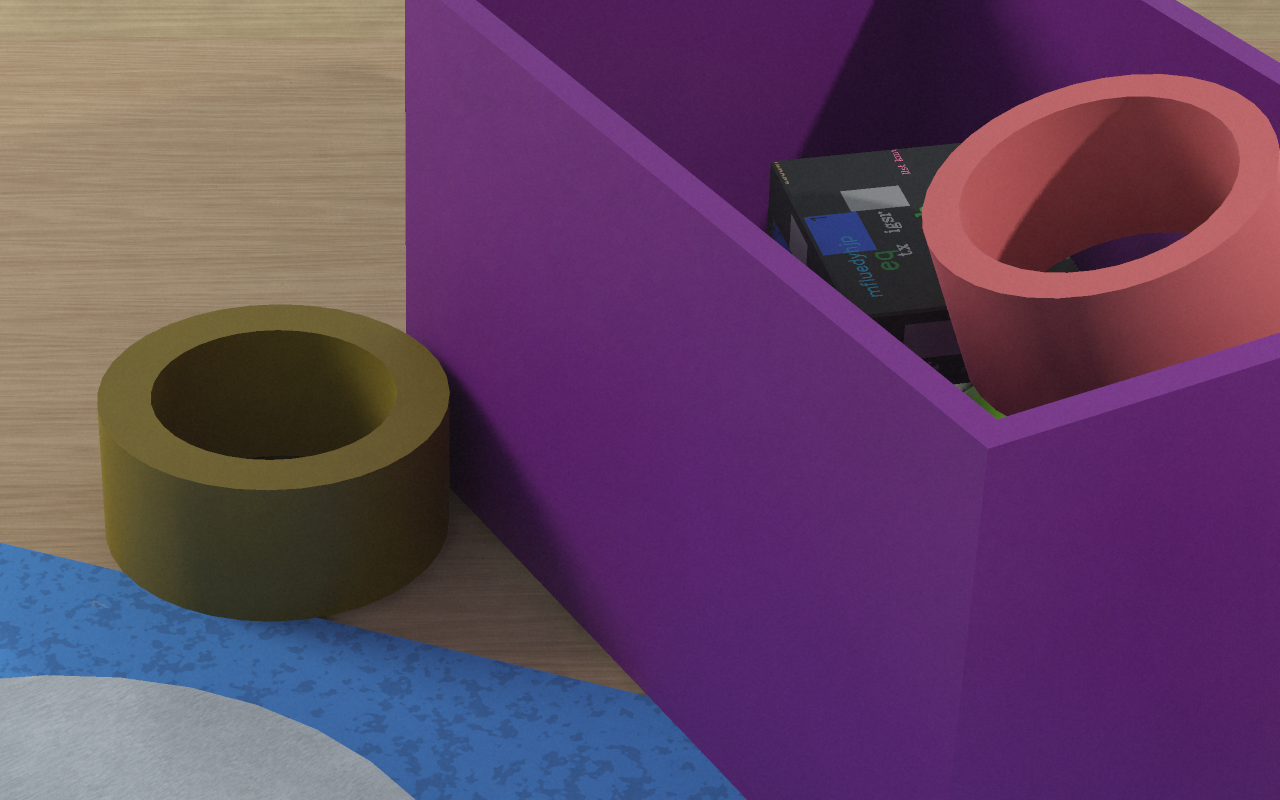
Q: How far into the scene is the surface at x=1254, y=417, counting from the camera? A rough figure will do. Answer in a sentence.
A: In this image, the depth of the surface at x=1254, y=417 is roughly 0.80 m.
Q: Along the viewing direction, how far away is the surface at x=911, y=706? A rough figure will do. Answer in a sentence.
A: The camera is separated from the surface at x=911, y=706 by 0.81 m.
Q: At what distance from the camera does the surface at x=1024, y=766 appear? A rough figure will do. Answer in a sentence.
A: Measured from the camera, the surface at x=1024, y=766 is 0.82 m away.
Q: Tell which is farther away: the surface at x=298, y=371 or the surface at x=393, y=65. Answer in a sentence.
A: Comparing how far the surface at x=298, y=371 and the surface at x=393, y=65 are from the camera, the farther is the surface at x=393, y=65.
